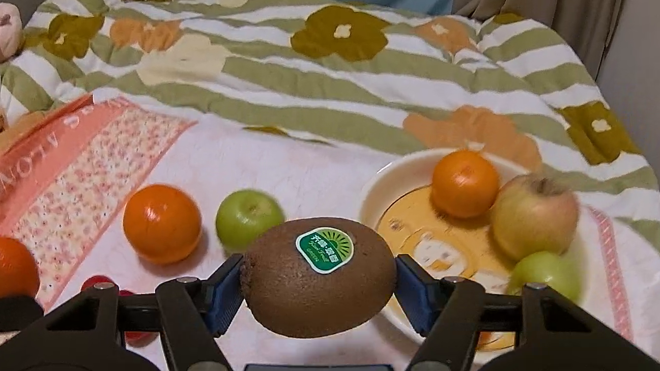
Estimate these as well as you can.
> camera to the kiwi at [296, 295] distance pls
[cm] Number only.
11.5
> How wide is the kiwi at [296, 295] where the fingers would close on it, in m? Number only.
0.053
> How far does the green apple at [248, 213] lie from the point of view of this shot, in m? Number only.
0.259
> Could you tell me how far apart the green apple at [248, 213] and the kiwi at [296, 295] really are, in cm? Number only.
15.0
